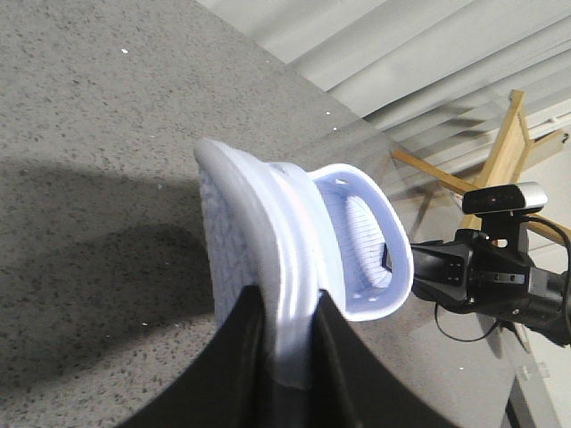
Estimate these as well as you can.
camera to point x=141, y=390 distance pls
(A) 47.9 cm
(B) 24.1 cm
B
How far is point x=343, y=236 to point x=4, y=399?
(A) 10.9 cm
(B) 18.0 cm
B
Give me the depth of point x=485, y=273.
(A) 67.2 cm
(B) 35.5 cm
B
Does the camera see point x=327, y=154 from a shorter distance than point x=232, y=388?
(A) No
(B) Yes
A
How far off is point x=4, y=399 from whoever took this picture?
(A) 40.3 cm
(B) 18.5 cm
B
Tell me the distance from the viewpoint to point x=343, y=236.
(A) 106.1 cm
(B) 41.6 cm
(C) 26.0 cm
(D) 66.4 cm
C
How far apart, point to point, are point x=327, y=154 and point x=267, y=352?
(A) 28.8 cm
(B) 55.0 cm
B
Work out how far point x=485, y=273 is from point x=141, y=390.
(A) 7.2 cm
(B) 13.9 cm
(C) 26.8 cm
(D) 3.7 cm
C
